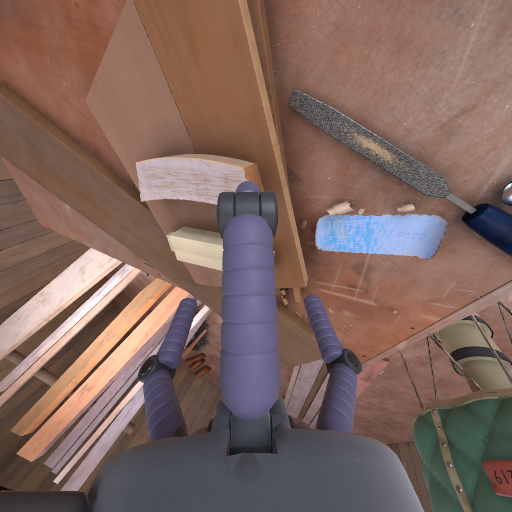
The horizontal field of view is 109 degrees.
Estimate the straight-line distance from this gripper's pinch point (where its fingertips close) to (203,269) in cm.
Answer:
23.7

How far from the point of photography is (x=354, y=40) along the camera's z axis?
165mm

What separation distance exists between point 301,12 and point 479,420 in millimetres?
736

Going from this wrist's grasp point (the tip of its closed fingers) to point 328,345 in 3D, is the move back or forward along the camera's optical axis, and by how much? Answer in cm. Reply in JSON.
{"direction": "back", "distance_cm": 2.0}

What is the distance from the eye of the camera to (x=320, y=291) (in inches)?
13.36

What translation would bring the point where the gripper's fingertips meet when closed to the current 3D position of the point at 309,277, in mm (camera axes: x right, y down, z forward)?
(102, 27, 198)

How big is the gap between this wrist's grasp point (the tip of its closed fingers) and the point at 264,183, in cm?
13.4

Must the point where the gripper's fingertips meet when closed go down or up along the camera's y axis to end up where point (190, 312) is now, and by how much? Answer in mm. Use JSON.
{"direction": "down", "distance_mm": 29}

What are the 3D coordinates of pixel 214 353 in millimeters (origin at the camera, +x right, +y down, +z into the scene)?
(-665, 1563, 2880)

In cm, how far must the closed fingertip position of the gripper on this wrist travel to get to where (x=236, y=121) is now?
16.9

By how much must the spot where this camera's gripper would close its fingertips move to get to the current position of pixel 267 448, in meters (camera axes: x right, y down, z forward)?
(0.006, 0.024, -0.098)

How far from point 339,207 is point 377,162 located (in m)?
0.060

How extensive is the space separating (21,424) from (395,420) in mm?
3776

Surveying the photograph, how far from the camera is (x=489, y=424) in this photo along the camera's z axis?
359 millimetres

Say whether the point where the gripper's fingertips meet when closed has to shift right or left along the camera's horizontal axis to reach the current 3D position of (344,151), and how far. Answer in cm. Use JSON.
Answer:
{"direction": "right", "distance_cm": 10.9}

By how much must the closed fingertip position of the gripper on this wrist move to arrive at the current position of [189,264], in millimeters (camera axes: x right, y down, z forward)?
(-127, 4, 222)

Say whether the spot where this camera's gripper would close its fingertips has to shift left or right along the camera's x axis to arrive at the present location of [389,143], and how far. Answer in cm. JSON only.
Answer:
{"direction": "right", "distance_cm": 14.4}

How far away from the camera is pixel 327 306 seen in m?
0.354

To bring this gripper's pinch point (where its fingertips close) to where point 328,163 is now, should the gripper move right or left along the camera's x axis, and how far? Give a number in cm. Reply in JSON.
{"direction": "right", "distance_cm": 9.5}

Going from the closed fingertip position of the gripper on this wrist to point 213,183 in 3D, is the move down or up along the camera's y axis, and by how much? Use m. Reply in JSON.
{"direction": "up", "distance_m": 0.095}
